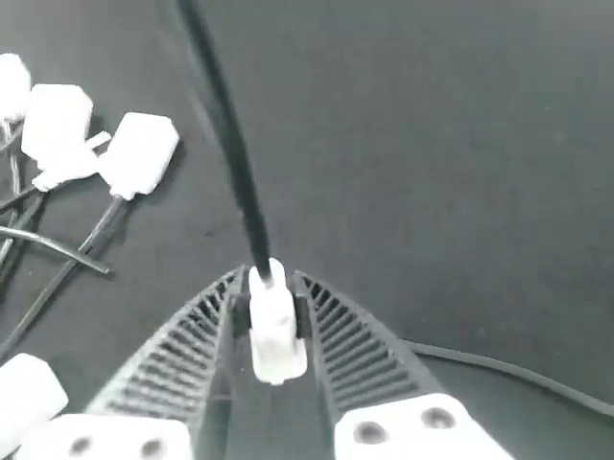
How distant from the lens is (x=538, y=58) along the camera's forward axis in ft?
1.02

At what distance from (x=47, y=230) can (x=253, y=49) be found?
0.19 meters

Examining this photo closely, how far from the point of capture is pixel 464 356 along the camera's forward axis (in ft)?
0.71

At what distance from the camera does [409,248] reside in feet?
0.80

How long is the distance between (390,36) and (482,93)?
8.2cm

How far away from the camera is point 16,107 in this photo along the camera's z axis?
0.29 metres

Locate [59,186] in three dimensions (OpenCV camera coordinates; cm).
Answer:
(-15.2, -2.3, 27.6)

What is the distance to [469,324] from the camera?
224mm

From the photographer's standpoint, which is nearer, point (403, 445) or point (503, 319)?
point (403, 445)

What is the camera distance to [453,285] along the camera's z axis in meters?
0.23

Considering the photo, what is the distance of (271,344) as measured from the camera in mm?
122

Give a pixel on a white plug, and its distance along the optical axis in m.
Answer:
[273, 331], 0.119 m

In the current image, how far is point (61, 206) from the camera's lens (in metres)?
0.27

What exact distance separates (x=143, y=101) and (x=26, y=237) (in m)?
0.12

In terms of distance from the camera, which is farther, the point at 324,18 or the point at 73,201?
the point at 324,18

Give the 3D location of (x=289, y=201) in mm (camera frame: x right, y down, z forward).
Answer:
(-7, -13, 263)

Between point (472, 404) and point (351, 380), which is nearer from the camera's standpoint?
point (351, 380)

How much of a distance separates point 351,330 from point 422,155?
7.76 inches
